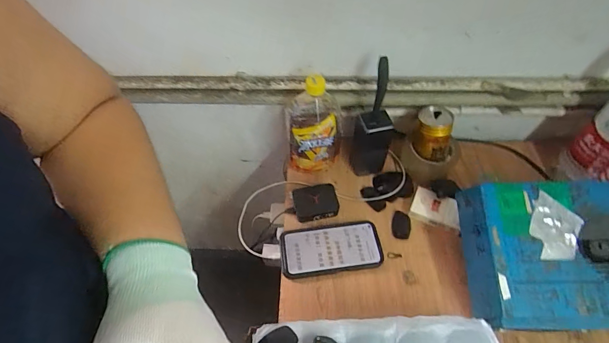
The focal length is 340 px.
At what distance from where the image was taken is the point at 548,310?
43.1 centimetres

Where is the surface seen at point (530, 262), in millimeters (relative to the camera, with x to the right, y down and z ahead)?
(299, 121, 451)

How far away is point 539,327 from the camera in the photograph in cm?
43.5

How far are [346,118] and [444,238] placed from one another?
280 millimetres

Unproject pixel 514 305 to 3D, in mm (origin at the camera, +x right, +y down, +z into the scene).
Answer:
(267, 170, 435)

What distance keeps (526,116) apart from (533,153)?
0.394ft

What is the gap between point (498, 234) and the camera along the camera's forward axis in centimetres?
45.8

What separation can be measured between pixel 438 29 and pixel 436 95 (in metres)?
0.114

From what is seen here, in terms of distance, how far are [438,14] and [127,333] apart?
56.5 centimetres

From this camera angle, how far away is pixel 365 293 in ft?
1.761

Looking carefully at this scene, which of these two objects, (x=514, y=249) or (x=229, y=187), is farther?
(x=229, y=187)

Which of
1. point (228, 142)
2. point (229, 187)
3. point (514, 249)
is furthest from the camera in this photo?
point (229, 187)

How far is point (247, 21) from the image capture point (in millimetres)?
505

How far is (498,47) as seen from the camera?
0.601 m

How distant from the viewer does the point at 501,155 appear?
69.2cm

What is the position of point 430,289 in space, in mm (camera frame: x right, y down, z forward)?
(200, 187, 544)

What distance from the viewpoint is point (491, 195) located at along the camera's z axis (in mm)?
477

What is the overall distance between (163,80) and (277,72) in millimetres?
200

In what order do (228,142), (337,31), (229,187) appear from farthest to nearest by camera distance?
(229,187), (228,142), (337,31)

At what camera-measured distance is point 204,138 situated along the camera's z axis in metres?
0.792

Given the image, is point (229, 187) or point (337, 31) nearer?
point (337, 31)

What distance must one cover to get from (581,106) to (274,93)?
568 mm
